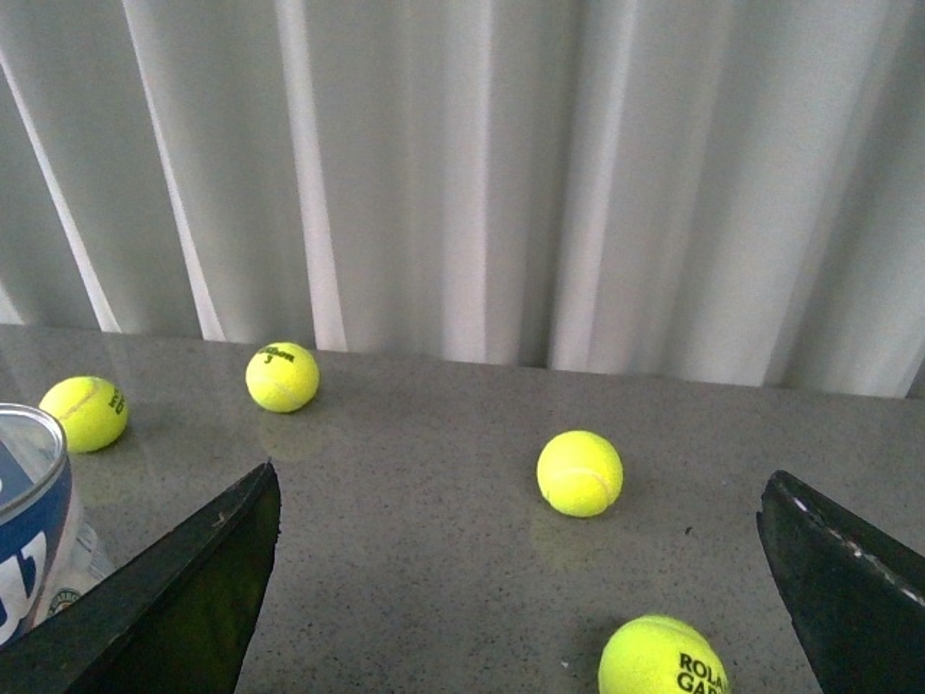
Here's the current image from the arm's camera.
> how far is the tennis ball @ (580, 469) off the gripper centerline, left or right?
Right: 81 millimeters.
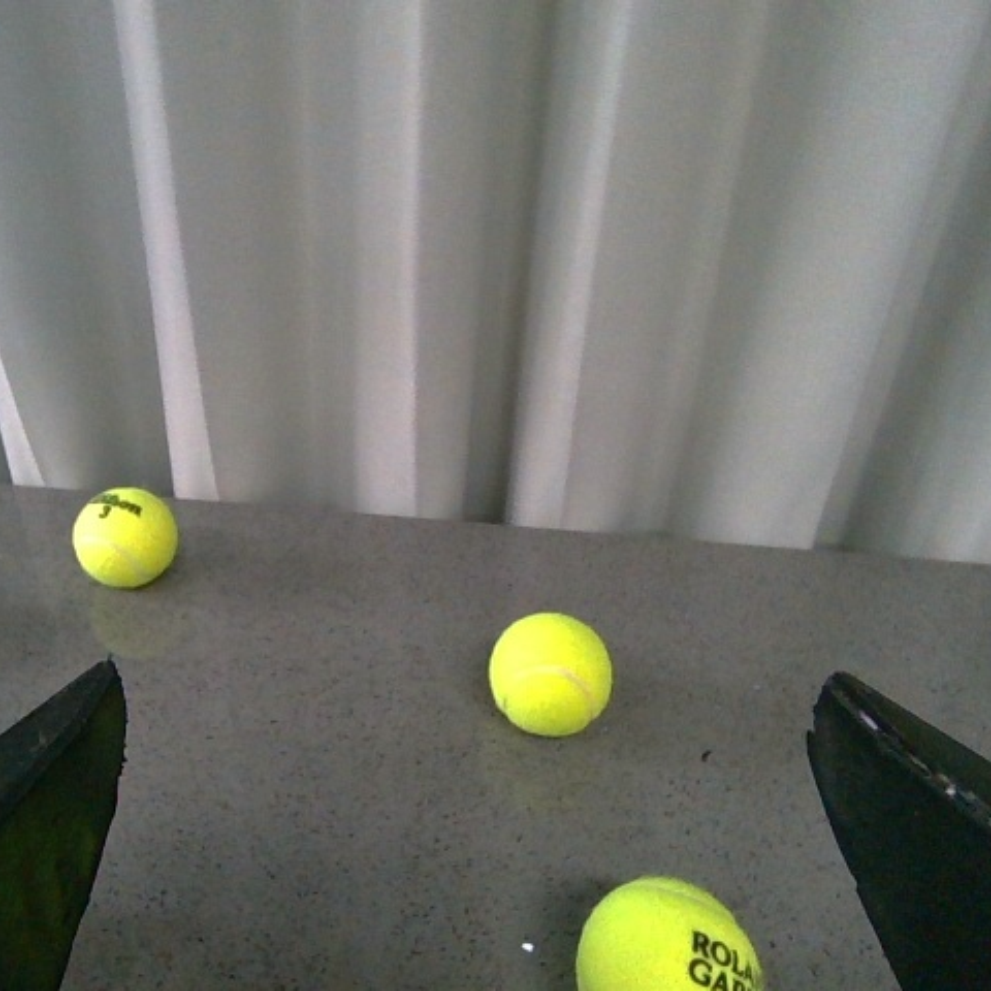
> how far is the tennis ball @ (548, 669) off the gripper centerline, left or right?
Right: 78 millimeters.
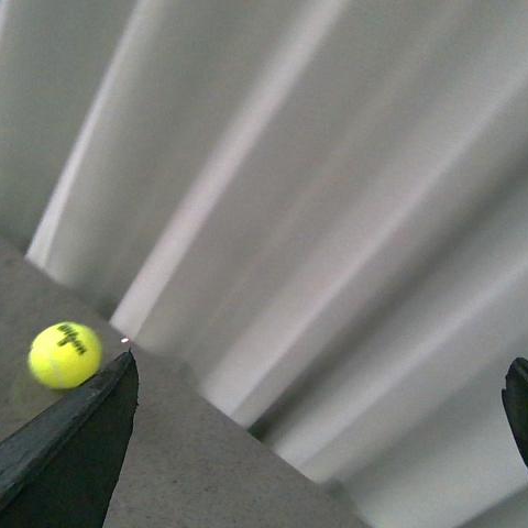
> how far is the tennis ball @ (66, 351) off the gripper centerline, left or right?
Left: 229 millimeters.
